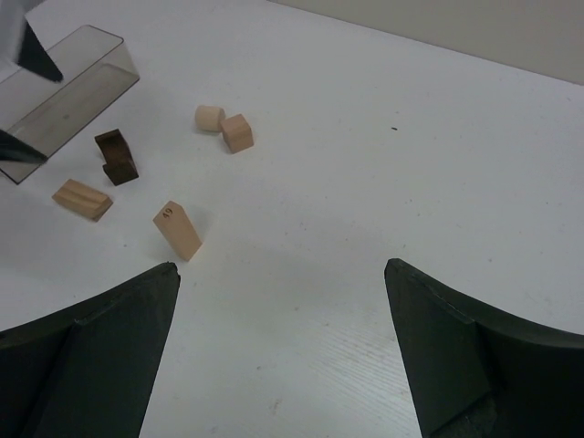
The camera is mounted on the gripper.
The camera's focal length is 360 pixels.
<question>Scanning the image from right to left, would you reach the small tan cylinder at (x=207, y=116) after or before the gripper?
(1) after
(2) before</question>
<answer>(1) after</answer>
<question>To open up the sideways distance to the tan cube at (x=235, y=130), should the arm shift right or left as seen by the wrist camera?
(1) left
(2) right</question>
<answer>(2) right</answer>
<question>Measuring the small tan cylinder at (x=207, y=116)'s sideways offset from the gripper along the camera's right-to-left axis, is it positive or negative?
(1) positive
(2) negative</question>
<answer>(1) positive</answer>
